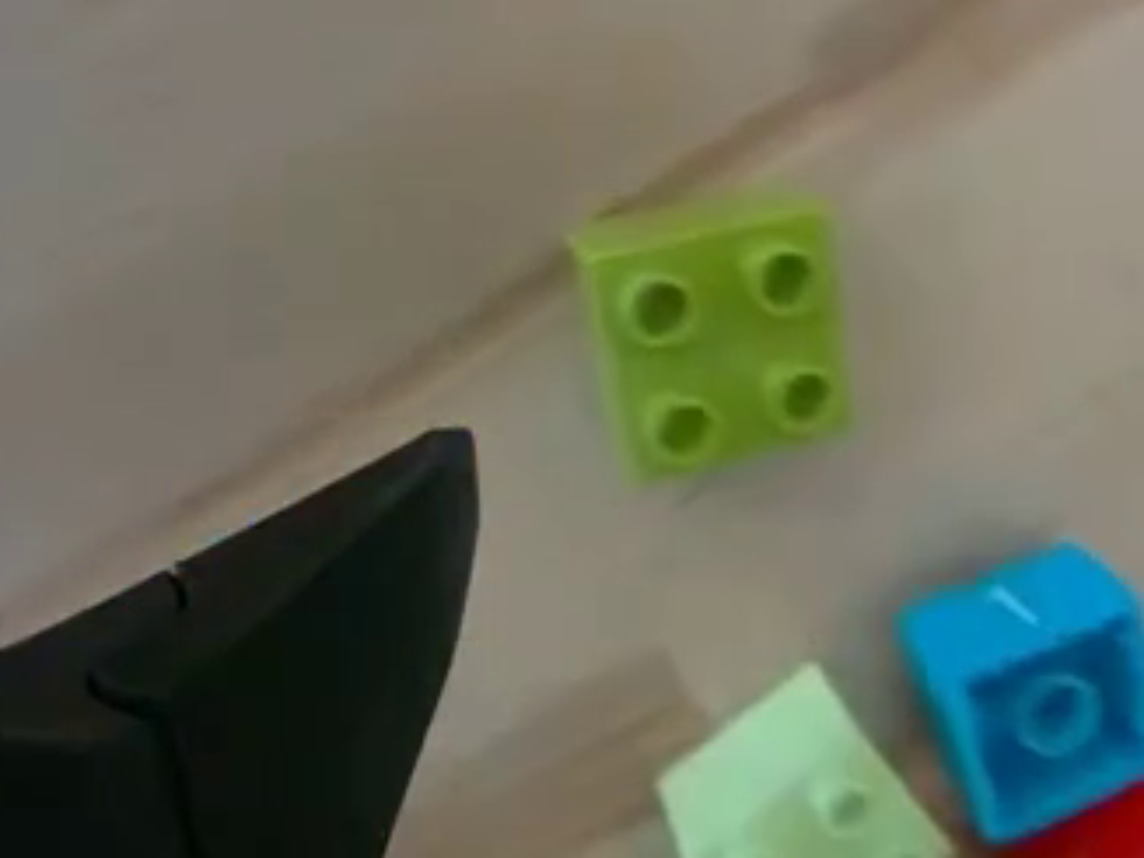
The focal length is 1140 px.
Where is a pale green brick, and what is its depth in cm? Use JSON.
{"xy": [802, 786], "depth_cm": 16.4}
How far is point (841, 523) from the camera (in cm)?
17.8
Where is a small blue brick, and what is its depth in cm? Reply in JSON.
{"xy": [1030, 681], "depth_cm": 17.0}
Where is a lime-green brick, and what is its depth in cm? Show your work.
Location: (708, 330)
Opposite edges: (602, 357), (842, 308)
Apparent size = sqrt((842 - 602)**2 + (357 - 308)**2) = 245 px
Real size ~ 3.1 cm
Depth = focal length * real size / apparent size = 1140 * 3.1 / 245 = 14.4 cm
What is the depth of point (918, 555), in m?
0.183
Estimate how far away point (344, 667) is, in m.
0.079
